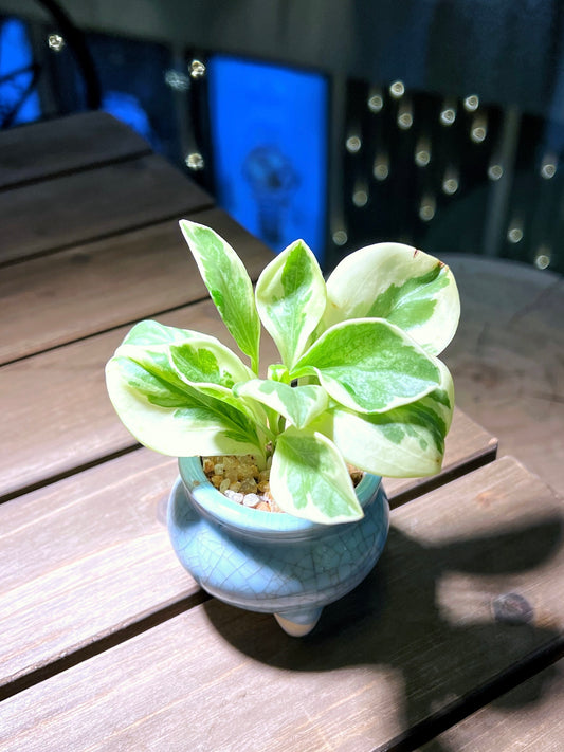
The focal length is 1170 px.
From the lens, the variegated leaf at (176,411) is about 44.0 centimetres away.
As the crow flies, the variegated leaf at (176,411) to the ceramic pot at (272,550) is 6.3 centimetres.
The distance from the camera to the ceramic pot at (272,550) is 44.1 centimetres.
